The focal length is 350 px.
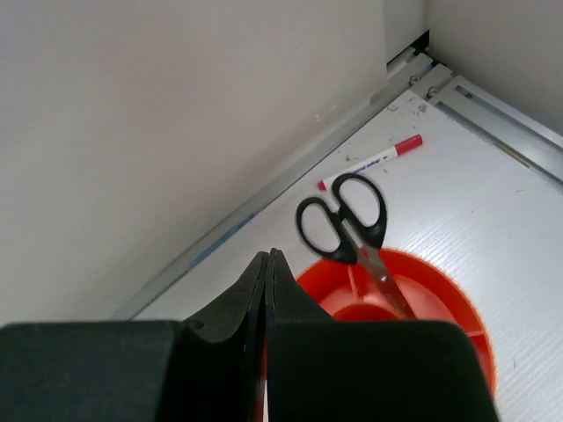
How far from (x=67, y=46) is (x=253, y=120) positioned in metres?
0.172

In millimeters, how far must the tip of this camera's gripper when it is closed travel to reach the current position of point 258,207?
271

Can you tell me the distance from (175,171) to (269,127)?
0.356ft

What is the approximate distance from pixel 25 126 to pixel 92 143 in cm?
4.6

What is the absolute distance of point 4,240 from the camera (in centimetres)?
28.7

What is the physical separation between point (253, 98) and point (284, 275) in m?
0.258

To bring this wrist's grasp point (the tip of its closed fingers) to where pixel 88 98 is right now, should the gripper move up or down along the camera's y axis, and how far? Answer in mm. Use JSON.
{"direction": "up", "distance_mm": 102}

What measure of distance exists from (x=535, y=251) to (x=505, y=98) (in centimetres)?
18.7

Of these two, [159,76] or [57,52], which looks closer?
[57,52]

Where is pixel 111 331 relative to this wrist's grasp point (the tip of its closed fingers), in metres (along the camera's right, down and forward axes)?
(-0.011, -0.008, -0.116)

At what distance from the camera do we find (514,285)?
303mm

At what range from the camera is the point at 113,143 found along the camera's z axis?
28.3 centimetres

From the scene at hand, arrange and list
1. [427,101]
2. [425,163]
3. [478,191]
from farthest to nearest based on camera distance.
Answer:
1. [427,101]
2. [425,163]
3. [478,191]

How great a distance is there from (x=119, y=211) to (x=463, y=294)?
0.994 ft

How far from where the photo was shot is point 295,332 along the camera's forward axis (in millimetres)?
33

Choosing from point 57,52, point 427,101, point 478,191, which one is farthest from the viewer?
point 427,101

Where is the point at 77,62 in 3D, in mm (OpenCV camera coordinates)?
(-136, -100, 227)

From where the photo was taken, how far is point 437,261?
0.330 meters

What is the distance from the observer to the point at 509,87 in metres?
0.380

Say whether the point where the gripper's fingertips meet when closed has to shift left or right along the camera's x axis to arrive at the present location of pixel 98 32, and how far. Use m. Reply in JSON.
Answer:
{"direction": "left", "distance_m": 0.114}

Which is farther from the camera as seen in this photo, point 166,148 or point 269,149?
point 269,149

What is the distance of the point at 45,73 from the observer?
221mm

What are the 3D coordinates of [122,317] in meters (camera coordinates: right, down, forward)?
(-0.195, 0.127, 0.419)

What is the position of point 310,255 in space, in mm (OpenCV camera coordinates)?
(29, 45, 372)

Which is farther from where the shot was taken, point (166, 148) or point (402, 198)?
point (402, 198)

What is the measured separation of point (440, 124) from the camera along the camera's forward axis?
383mm

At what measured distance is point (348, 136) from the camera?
1.366 feet
